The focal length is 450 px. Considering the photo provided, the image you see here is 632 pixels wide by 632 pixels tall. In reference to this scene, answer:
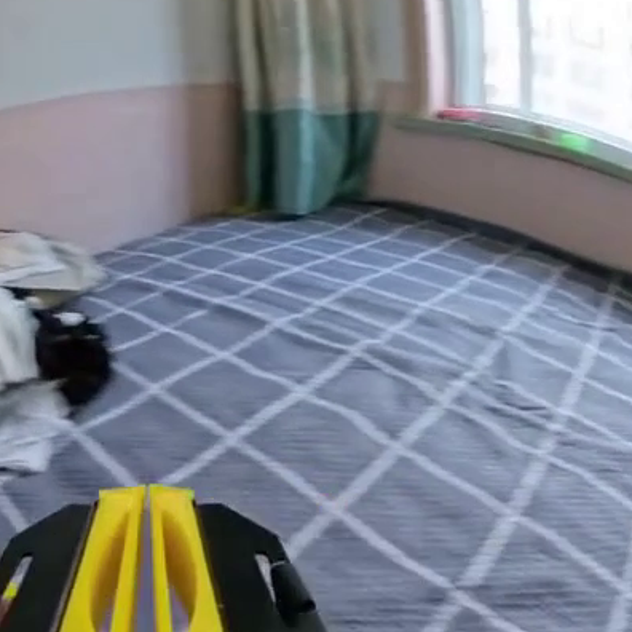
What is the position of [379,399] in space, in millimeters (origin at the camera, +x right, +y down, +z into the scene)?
(111, 138, 785)

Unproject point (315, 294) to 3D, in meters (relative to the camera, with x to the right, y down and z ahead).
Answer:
(-0.001, -0.054, 1.186)

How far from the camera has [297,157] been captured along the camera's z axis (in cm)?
192.6

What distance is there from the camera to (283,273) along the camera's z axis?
1.326m

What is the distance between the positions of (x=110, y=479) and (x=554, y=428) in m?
0.757

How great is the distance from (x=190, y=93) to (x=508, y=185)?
4.273ft

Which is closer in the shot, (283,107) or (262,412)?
(262,412)

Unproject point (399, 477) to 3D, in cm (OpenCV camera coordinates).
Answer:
(12.8, 21.9, 62.4)

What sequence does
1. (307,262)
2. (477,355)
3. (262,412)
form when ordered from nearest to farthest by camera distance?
1. (262,412)
2. (477,355)
3. (307,262)

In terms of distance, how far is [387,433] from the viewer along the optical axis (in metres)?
0.708

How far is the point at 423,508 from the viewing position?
575 millimetres

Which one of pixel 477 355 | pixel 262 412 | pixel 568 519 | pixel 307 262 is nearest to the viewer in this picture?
pixel 568 519

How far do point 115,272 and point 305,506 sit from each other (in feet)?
3.700

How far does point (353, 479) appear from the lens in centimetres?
60.8

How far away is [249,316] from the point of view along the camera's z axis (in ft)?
3.470

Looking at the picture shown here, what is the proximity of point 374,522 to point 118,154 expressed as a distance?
167.3 centimetres

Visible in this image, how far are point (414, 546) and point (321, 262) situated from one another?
3.336ft

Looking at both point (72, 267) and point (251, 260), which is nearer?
point (72, 267)

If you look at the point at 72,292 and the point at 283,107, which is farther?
the point at 283,107

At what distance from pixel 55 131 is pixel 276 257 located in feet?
3.015

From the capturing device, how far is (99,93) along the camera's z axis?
5.116 ft

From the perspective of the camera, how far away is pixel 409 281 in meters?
1.311

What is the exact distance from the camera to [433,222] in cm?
197.4
